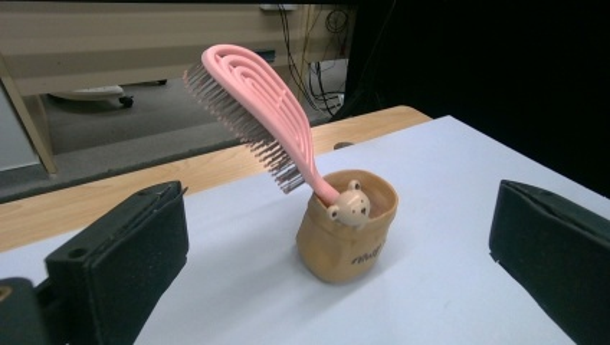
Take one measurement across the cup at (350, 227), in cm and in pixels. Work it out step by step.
Physical span: about 7.5 cm
Edge pixels: (305, 211), (384, 240)
Apparent span = sqrt((384 - 305)^2 + (240 - 211)^2) = 84 px
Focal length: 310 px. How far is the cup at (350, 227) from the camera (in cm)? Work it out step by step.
Distance = focal length * physical span / apparent span = 310 * 7.5 / 84 = 27.7 cm
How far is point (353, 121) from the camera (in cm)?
59.5
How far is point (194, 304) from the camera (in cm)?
25.6
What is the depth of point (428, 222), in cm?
37.0
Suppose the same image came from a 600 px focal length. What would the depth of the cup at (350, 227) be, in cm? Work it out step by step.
Distance = focal length * physical span / apparent span = 600 * 7.5 / 84 = 53.6 cm
